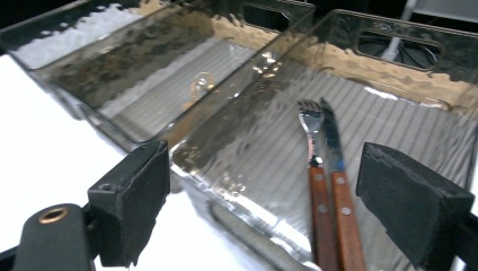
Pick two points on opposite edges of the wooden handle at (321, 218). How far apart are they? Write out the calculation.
Actual size ≈ 1.5 cm
Edge pixels: (312, 219), (332, 217)
Size in the image = √((332 - 312)² + (219 - 217)²) = 20 px
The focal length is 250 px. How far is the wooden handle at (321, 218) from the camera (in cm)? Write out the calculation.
Depth = focal length × actual size / size in the image = 250 × 1.5 / 20 = 18.8 cm
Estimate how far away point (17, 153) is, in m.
0.284
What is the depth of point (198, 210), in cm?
19.6
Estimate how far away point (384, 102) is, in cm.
27.8
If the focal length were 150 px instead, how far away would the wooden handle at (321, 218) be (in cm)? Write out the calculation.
Depth = focal length × actual size / size in the image = 150 × 1.5 / 20 = 11.2 cm
